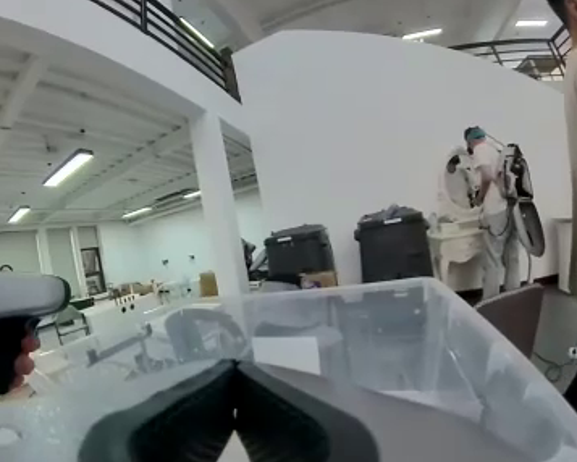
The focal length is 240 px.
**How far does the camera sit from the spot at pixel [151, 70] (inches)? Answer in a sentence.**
The spot at pixel [151, 70] lies at roughly 56.7in from the camera.

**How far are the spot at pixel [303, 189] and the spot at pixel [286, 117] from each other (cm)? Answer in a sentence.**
Taking depth into account, the spot at pixel [303, 189] and the spot at pixel [286, 117] are 91.3cm apart.

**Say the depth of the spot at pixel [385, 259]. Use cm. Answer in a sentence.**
The spot at pixel [385, 259] has a depth from the camera of 193.8cm.

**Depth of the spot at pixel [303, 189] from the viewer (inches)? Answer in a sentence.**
Looking through the camera, the spot at pixel [303, 189] is about 111.0in away.

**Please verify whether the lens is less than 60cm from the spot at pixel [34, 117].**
nope

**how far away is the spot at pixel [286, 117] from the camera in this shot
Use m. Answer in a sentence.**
In camera coordinates, the spot at pixel [286, 117] has a depth of 2.825m.

